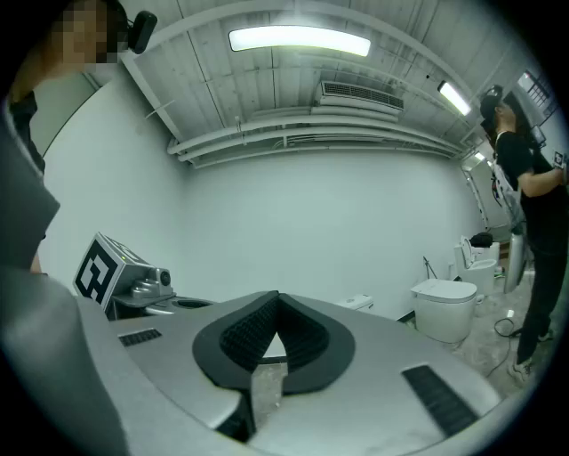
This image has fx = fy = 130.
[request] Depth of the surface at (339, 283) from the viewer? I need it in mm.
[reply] 1277 mm
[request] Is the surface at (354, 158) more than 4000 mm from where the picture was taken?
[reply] no
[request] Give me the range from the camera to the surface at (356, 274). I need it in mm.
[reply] 1295 mm
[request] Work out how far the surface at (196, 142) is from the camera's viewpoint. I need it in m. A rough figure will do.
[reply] 1.22 m
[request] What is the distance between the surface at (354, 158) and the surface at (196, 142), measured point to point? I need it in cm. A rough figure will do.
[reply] 207 cm
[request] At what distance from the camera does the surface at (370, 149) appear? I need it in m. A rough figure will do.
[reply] 1.77 m
